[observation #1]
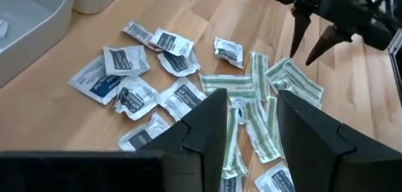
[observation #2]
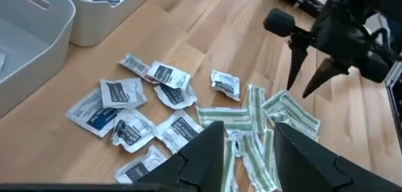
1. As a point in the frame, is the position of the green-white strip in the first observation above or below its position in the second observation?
Above.
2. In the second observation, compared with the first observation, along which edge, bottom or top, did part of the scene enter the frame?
Top.
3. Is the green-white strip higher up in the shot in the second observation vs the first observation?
No.
